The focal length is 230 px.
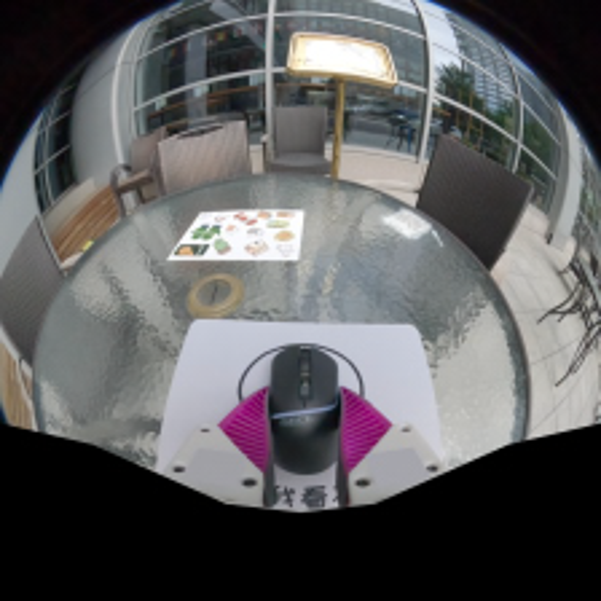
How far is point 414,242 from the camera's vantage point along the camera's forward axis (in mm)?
375

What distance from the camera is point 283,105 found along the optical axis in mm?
1902

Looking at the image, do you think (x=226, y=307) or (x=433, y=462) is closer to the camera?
(x=433, y=462)

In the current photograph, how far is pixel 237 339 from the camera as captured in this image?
244mm

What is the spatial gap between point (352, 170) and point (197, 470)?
2778mm

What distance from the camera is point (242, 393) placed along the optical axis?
0.205 m

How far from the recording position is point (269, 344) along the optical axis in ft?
0.793

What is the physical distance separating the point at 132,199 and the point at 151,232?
9.434 feet

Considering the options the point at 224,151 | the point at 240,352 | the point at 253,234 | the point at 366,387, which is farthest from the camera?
the point at 224,151

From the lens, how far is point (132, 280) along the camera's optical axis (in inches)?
12.10

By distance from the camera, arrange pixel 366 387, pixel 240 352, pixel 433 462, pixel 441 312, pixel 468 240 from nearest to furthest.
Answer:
1. pixel 433 462
2. pixel 366 387
3. pixel 240 352
4. pixel 441 312
5. pixel 468 240

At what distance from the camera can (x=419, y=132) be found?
1956mm

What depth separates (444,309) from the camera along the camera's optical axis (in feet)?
0.902

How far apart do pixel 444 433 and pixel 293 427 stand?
0.534ft

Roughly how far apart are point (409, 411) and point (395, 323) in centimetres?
10.8

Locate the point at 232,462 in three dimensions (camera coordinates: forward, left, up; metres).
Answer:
(0.073, 0.027, -0.065)

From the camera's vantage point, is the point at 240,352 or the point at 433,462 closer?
the point at 433,462

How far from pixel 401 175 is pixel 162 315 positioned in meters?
2.858

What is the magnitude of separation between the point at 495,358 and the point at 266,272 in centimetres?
33.7

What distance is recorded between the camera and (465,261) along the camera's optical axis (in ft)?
1.137

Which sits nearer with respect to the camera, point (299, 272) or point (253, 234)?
point (299, 272)

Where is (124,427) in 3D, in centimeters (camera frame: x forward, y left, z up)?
(16.3, 18.8, -13.7)

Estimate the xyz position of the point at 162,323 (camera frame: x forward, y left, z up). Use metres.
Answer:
(0.256, 0.173, -0.029)
